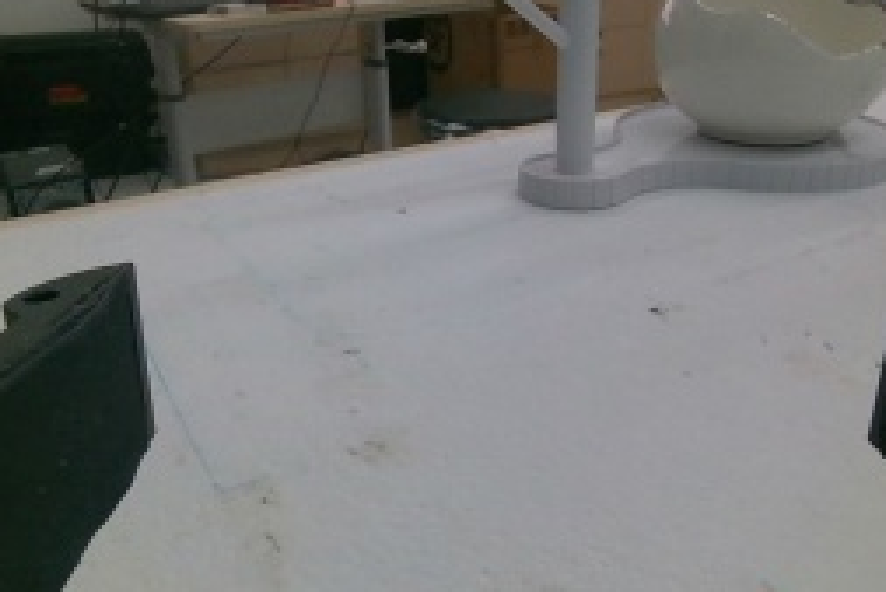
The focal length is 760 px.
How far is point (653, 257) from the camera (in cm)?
33.3
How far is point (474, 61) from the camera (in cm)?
231.7
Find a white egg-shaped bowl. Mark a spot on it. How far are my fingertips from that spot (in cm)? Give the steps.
Where the fingertips would meet: at (499, 306), depth ≈ 11.4 cm
White egg-shaped bowl: at (775, 47), depth ≈ 39.3 cm
Ahead = object depth − fingertip depth = 39.3 − 11.4 = 27.9 cm
Right of the fingertips ≈ 16.7 cm
Down from the fingertips ≈ -11.6 cm
Straight-line distance = √(ahead² + right² + down²) = √(27.9² + 16.7² + (-11.6)²) = 34.5 cm
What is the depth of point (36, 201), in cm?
155.0
